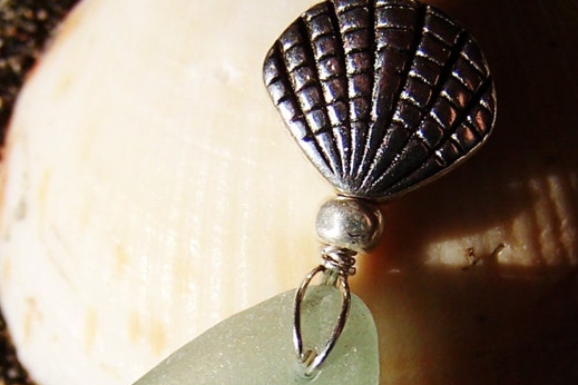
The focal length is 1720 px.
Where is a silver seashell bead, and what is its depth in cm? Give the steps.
Location: (380, 91)
Opposite edges: (267, 53), (491, 127)
Size in pixels = sqrt((491 - 267)^2 + (127 - 53)^2) = 236 px
True size: about 1.5 cm
Depth = focal length * true size / size in pixels = 1720 * 1.5 / 236 = 10.9 cm
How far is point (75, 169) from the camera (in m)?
0.125
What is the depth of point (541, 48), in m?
0.119
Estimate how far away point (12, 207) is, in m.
0.132
